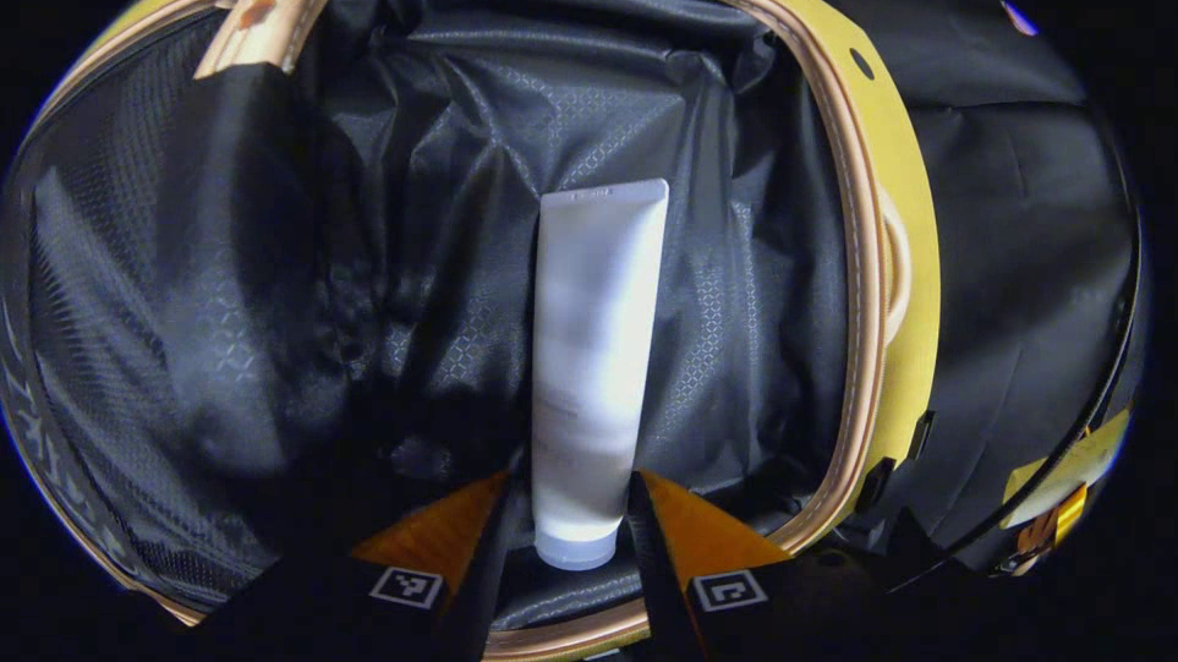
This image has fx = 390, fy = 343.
[request] What's the z-distance of the white squeeze tube @ (601,224) from the camera, in centimeters?
[reply] 11.5 centimetres
[request] Looking at the white squeeze tube @ (601,224), how wide is it, in centimeters?
[reply] 3.7 centimetres
